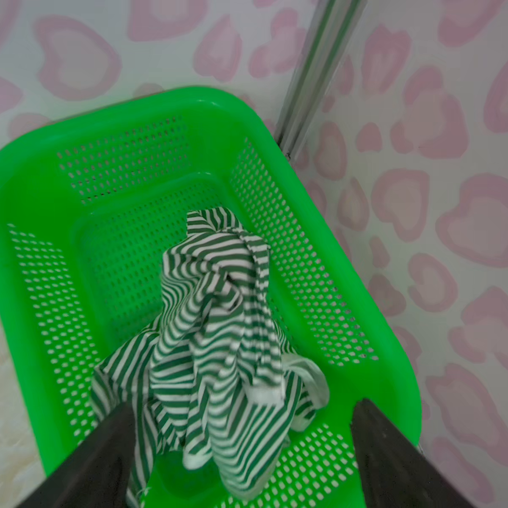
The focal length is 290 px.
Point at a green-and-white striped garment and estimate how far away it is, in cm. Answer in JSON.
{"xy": [219, 335], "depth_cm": 20.9}
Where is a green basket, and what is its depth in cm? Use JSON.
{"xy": [21, 246], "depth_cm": 24.0}
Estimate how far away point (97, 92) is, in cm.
27.0
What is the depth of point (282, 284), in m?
0.333
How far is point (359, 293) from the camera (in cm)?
25.0
